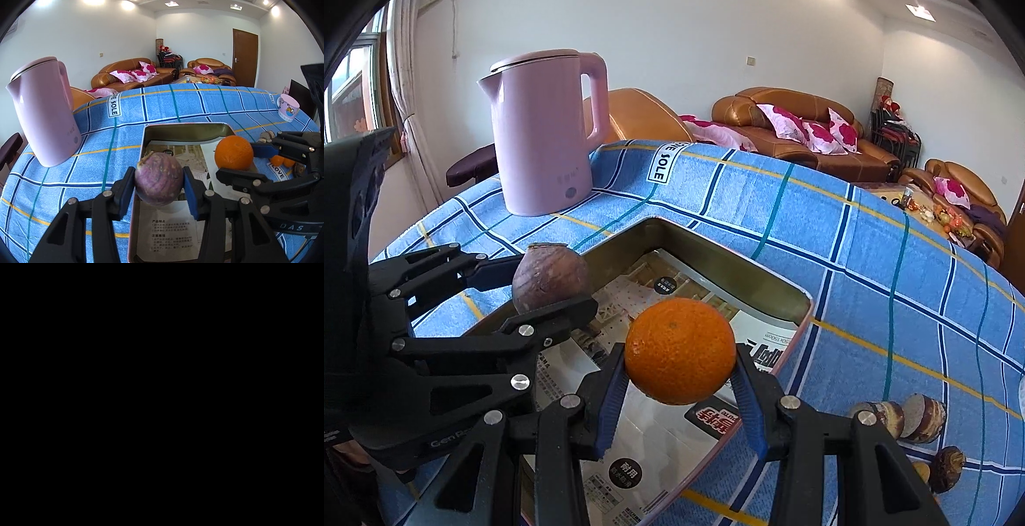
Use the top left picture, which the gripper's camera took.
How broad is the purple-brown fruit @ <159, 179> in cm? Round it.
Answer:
4 centimetres
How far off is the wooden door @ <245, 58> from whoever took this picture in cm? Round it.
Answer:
259 centimetres
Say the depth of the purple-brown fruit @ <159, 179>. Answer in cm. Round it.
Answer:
9 centimetres
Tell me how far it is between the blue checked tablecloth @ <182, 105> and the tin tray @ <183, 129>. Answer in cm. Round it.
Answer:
12 centimetres
